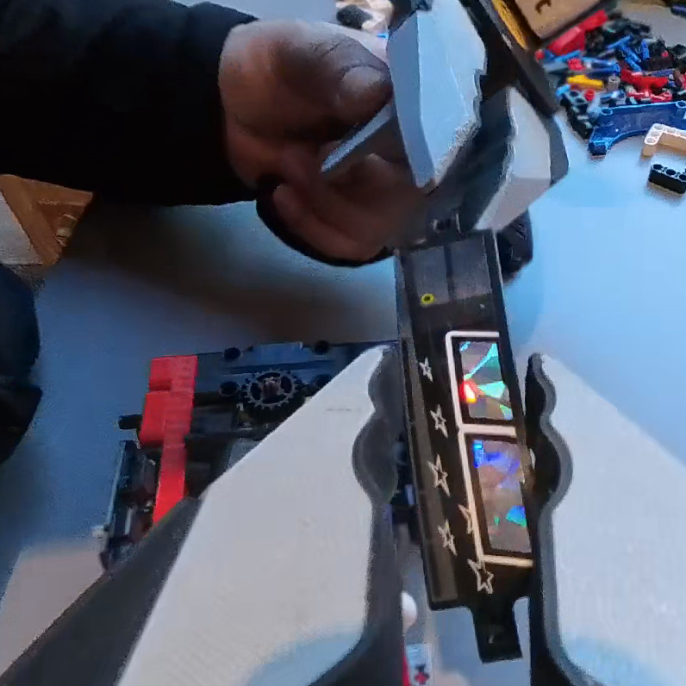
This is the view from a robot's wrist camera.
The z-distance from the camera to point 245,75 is 314 millimeters.
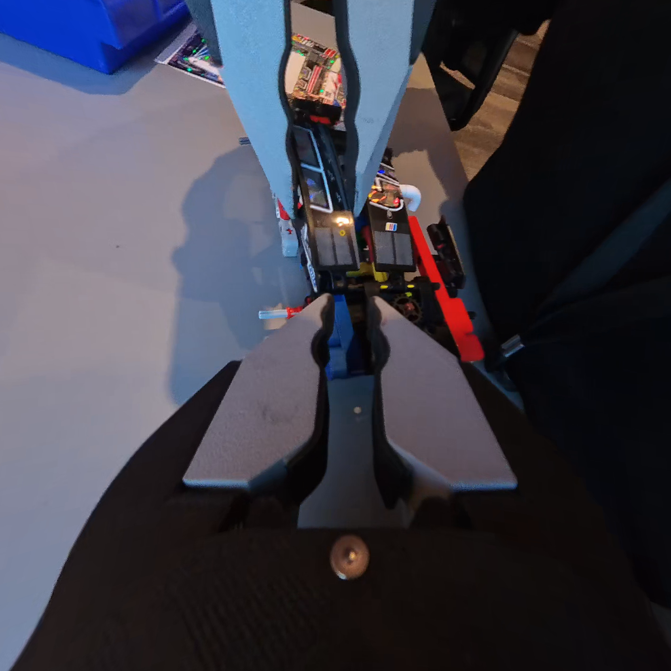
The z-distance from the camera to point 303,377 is 90 millimeters.
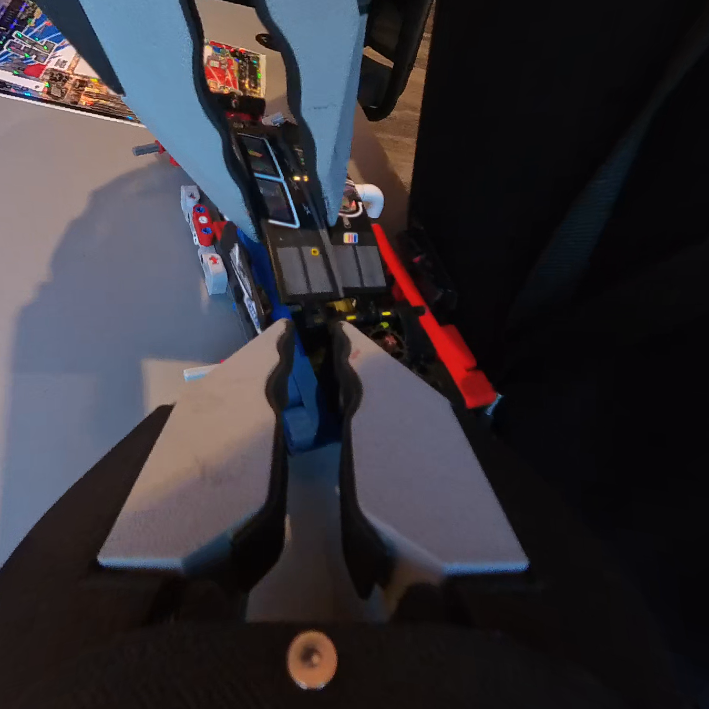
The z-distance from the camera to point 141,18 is 105 millimeters.
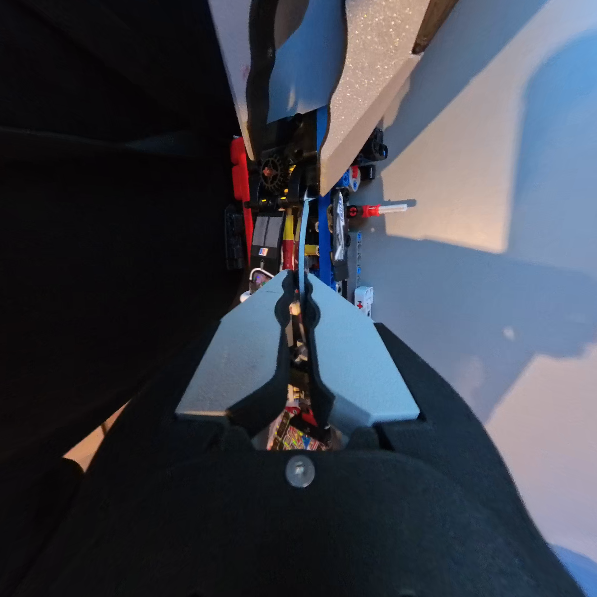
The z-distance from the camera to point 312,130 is 136 millimeters.
